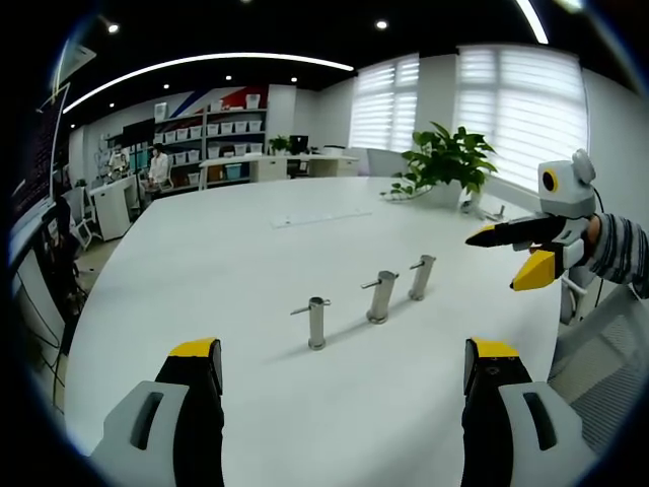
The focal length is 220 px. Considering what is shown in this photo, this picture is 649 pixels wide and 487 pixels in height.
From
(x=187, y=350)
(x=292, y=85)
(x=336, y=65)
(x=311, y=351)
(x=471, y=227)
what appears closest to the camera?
(x=187, y=350)

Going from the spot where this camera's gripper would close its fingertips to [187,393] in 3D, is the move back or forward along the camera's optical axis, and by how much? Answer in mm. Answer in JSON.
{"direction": "back", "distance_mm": 66}

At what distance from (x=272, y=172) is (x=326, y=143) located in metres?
2.712

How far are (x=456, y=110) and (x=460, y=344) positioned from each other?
2900mm

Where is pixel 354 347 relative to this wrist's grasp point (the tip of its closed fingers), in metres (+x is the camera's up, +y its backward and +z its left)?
(-0.047, -0.095, -0.014)

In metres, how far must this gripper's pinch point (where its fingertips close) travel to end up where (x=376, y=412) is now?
0.093

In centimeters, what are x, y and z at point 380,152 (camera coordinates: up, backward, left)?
(66.1, -136.7, -29.4)

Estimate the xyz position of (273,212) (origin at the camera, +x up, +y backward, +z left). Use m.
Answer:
(0.099, -0.574, 0.180)

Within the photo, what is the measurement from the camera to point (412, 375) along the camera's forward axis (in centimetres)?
17.8

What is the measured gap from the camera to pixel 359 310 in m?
0.263

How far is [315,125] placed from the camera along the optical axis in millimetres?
5017

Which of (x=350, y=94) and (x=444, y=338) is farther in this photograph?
(x=350, y=94)

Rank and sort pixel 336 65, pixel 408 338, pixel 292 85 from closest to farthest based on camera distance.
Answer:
1. pixel 408 338
2. pixel 336 65
3. pixel 292 85

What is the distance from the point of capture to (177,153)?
3.468m

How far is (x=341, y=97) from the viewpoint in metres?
4.013

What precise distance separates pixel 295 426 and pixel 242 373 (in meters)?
0.073

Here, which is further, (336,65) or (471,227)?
(336,65)

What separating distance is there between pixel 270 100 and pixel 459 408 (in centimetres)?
572.7

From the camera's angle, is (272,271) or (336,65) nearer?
(272,271)

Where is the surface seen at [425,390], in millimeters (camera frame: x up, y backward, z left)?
(-136, -162, -84)

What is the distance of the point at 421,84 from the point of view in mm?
2284

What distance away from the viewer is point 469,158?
26.20 inches

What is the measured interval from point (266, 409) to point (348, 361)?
9.4 centimetres

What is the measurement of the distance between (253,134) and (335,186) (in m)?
4.453

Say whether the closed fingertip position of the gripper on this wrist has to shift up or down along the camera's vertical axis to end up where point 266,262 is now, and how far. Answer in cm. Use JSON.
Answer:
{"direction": "up", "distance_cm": 3.5}

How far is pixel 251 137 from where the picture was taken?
421.1cm

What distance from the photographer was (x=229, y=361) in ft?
0.573
